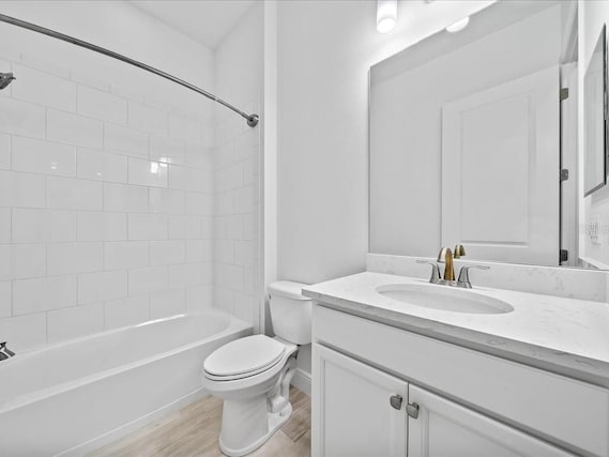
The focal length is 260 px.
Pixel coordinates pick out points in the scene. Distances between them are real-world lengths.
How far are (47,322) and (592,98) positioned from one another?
2704 millimetres

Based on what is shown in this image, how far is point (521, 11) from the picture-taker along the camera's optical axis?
1.01m

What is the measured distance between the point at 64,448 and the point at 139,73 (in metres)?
2.30

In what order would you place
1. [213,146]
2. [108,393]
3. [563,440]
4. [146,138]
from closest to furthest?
[563,440]
[108,393]
[146,138]
[213,146]

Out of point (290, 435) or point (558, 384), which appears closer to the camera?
point (558, 384)

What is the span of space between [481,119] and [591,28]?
1.14ft

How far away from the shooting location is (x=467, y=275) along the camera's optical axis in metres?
1.03

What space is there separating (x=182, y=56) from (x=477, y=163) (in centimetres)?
235

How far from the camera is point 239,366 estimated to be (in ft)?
4.24

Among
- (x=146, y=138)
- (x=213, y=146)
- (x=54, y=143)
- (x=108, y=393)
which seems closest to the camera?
(x=108, y=393)

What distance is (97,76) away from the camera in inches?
68.5

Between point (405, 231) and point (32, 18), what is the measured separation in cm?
247

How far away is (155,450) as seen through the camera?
4.04 ft

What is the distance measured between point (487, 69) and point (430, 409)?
122 centimetres

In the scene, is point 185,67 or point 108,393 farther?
point 185,67

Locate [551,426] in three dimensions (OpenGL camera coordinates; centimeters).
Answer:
(48, -39, -55)

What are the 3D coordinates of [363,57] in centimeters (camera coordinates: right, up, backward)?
(31, 92, -145)

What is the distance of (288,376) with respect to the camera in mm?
1571

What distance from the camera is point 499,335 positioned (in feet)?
1.92

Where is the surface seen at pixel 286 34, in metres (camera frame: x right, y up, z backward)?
(-0.13, 1.36, -1.86)

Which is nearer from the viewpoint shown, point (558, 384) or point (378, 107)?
point (558, 384)

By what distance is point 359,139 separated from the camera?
1474 millimetres

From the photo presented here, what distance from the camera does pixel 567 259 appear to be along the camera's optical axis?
938 millimetres
